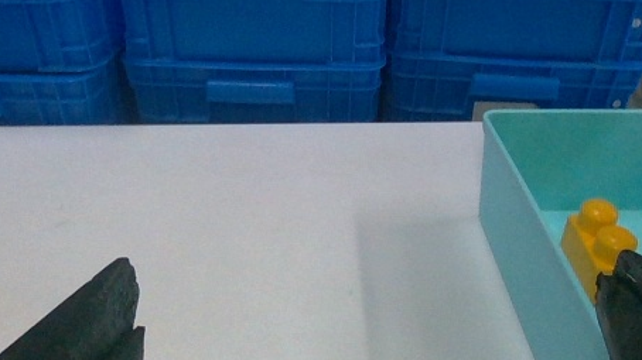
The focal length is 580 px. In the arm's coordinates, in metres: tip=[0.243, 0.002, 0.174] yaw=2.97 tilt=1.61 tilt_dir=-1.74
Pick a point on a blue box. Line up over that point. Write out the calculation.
Blue box: pixel (525, 250)
Spot straight below the gripper: below the image
Gap right in the image ~ 0.120 m
Gap up in the image ~ 0.213 m
Image right, in the arm's axes = (cos(yaw), sin(yaw)) = (cos(2.97), sin(2.97)) = (-0.985, 0.171)
Image up, in the arm's axes = (-sin(yaw), cos(yaw)) = (-0.171, -0.985)
Move = gap right * image right + gap up * image up = 0.120 * (-0.985, 0.171) + 0.213 * (-0.171, -0.985) = (-0.155, -0.189) m
New position = tip + move = (0.243, 0.002) + (-0.155, -0.189) = (0.088, -0.187) m
Length of the move = sqrt((-0.155)**2 + (-0.189)**2) = 0.244 m
Already lined up (within 0.02 m)? 0.244 >= 0.02, so no
